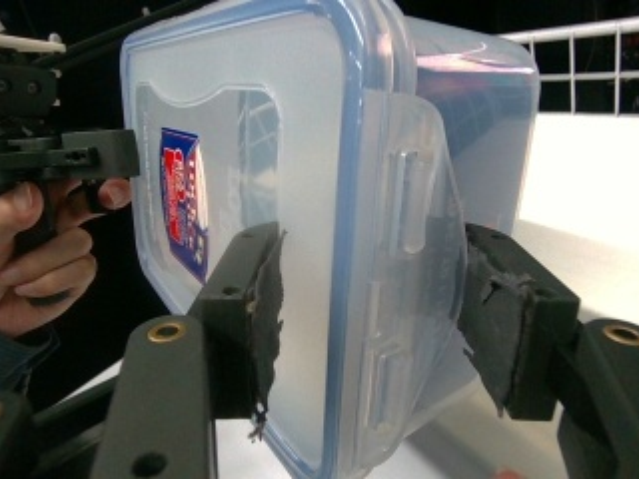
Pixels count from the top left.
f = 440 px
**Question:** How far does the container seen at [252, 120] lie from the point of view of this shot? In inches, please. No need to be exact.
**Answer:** 5 in

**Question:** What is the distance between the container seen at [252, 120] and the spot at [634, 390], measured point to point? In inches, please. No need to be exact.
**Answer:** 4 in

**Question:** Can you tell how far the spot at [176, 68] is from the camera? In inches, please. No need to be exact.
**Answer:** 7 in

